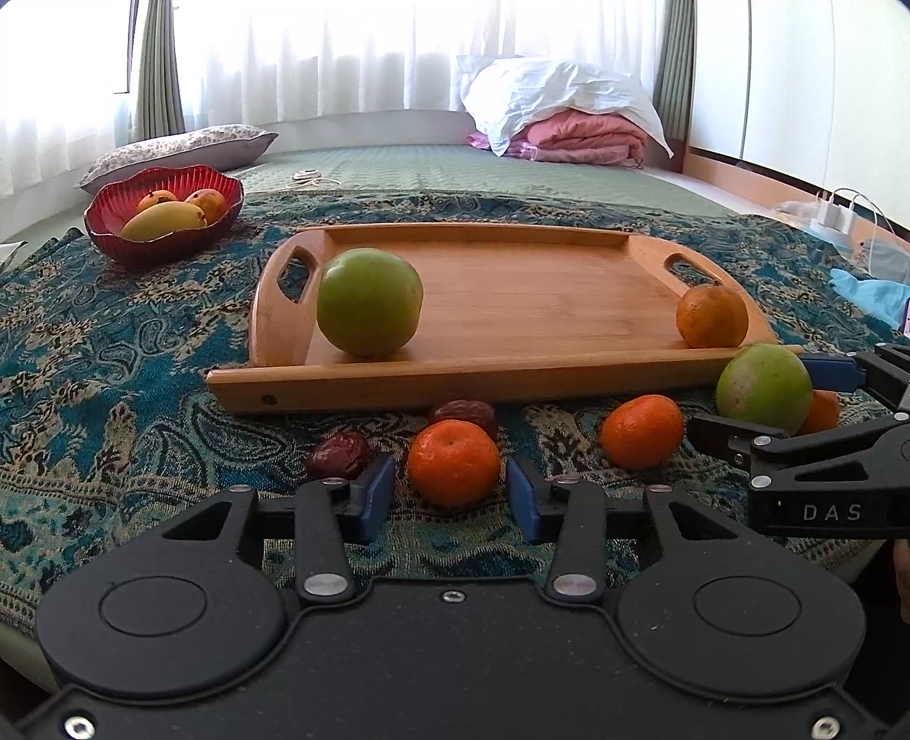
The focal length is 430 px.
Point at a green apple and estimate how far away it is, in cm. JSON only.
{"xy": [370, 309], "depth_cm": 20.5}
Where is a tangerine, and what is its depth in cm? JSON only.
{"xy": [452, 462], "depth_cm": 15.2}
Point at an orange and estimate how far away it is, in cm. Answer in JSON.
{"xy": [711, 315], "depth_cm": 23.1}
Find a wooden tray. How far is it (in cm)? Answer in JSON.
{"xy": [512, 296], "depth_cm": 31.2}
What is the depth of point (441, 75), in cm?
142.8
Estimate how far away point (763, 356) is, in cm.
18.2
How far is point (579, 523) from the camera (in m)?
0.081
